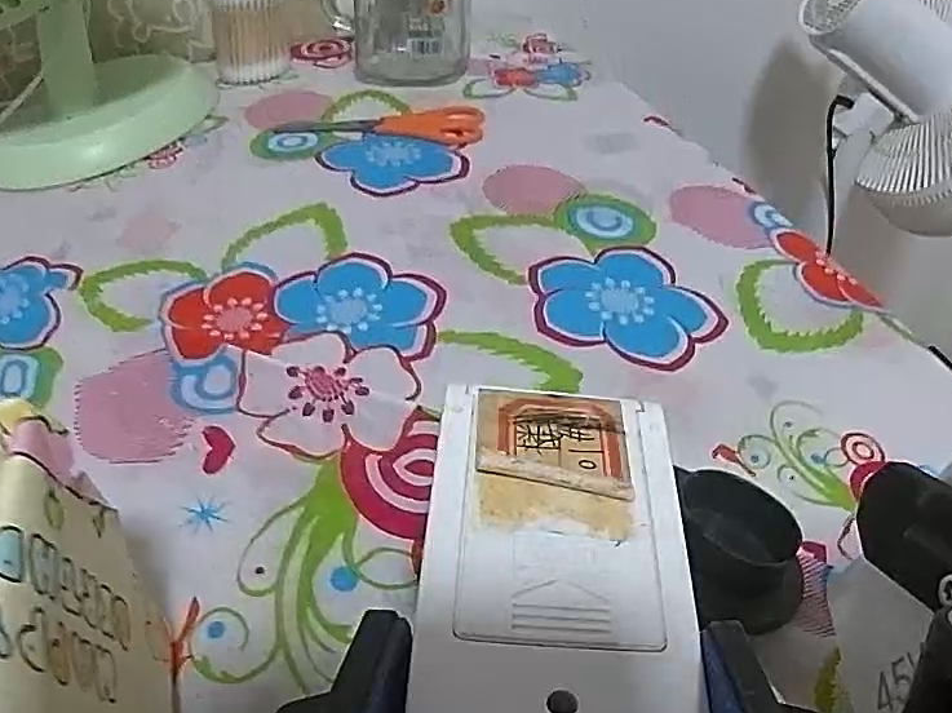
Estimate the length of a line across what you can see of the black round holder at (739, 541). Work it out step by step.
Physical size: about 4.9 cm
Edge pixels: (733, 476), (758, 636)
Apparent size = sqrt((758 - 733)^2 + (636 - 476)^2) = 162 px
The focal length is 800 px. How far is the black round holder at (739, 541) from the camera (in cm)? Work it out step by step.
Distance from the camera = focal length * physical size / apparent size = 800 * 4.9 / 162 = 24.2 cm
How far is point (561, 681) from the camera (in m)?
0.109
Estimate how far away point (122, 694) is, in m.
0.153
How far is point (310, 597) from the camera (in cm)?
22.5
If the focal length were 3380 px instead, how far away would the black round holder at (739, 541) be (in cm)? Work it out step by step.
Distance from the camera = focal length * physical size / apparent size = 3380 * 4.9 / 162 = 102.2 cm
